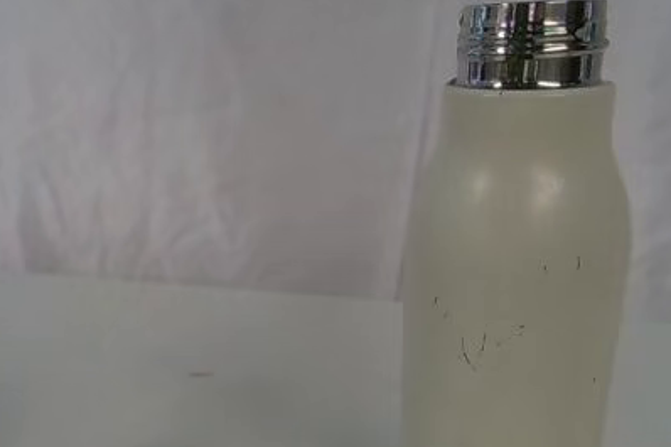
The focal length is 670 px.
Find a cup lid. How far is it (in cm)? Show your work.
Pixel: (535, 46)
Edges: (457, 48), (606, 41)
Size in pixels = √((606 - 457)² + (48 - 41)²) = 149 px
True size ≈ 4.1 cm
Distance = focal length · true size / size in pixels = 670 · 4.1 / 149 = 18.4 cm
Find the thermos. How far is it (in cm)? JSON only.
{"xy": [513, 336], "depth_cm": 19.8}
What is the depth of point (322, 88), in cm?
59.1
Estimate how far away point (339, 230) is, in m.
0.63
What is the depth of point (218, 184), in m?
0.66
